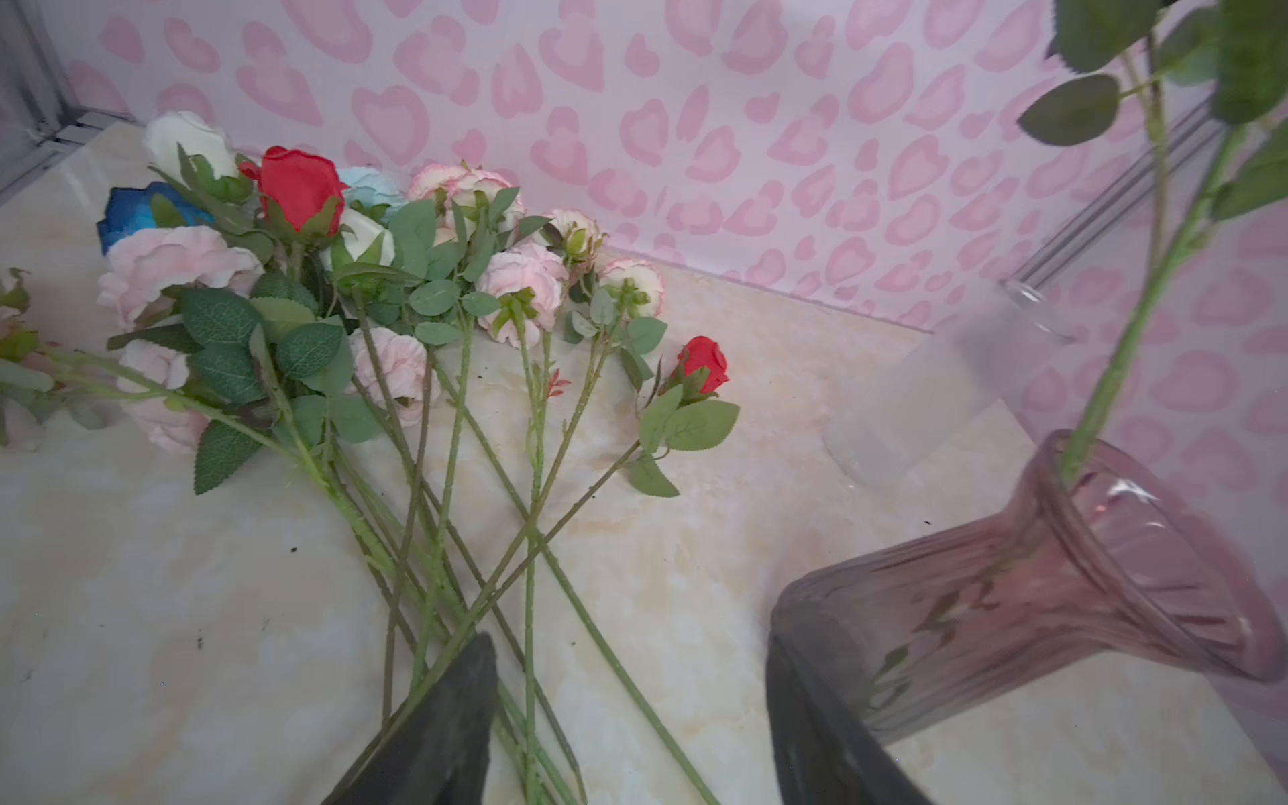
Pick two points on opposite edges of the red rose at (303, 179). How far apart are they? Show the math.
Actual size ≈ 4.6 cm
Edges: (291, 225), (310, 154)
Size in pixels = √((310 − 291)² + (225 − 154)²) = 73 px
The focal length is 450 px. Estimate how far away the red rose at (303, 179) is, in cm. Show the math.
Distance = focal length × actual size / size in pixels = 450 × 4.6 / 73 = 28.4 cm
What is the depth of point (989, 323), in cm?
35.4
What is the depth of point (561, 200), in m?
0.55
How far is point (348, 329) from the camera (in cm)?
32.8
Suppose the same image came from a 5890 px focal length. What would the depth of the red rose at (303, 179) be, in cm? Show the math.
Distance = focal length × actual size / size in pixels = 5890 × 4.6 / 73 = 371.2 cm
